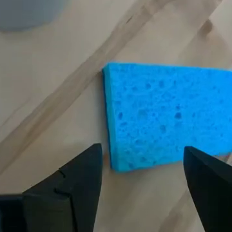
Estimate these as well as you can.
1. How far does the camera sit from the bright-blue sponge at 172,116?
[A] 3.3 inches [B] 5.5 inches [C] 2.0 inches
[B]
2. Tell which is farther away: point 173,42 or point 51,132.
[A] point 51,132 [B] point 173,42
[B]
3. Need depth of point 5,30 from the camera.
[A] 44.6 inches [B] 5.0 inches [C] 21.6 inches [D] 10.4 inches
[B]
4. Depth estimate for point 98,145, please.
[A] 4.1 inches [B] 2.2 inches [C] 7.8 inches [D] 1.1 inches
[A]
